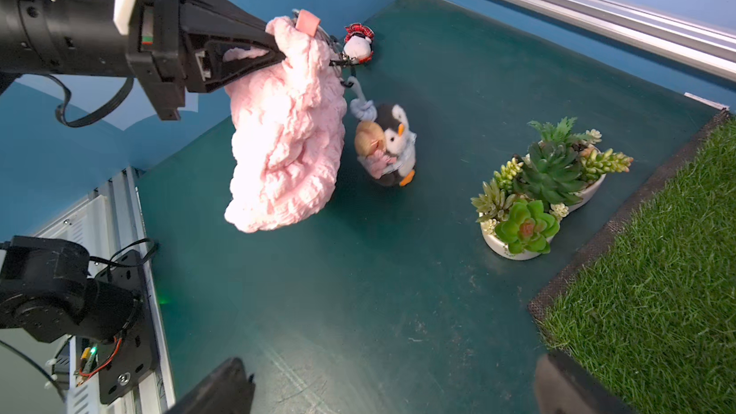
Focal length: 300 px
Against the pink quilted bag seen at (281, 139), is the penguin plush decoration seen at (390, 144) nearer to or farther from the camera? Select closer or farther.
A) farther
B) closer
A)
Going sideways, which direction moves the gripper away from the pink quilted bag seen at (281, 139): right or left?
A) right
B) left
A)
